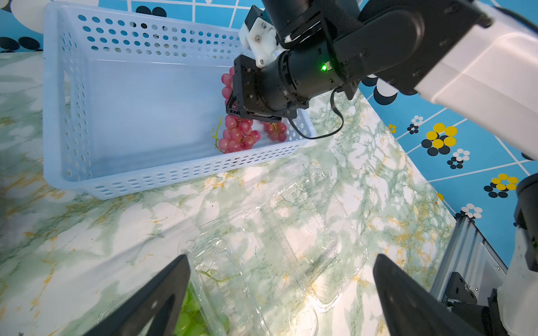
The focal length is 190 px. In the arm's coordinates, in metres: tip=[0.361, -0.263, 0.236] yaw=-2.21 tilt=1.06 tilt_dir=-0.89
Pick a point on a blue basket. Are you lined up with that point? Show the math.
Blue basket: pixel (146, 174)
Going straight down, the gripper lands at: (215, 273)
Error right in the image ≈ -0.105 m
Error up in the image ≈ 0.094 m
Image right, in the arm's axes = (cos(yaw), sin(yaw)) = (cos(-2.21), sin(-2.21)) = (-0.597, -0.803)
Image up, in the arm's axes = (-sin(yaw), cos(yaw)) = (0.803, -0.597)
Move = error right * image right + error up * image up = -0.105 * (-0.597, -0.803) + 0.094 * (0.803, -0.597) = (0.138, 0.028) m
Goal = tip + move = (0.361, -0.263) + (0.138, 0.028) = (0.499, -0.235) m
Distance to move = sqrt(0.138^2 + 0.028^2) = 0.141 m
Lined up (within 0.02 m)? 0.141 >= 0.02, so no
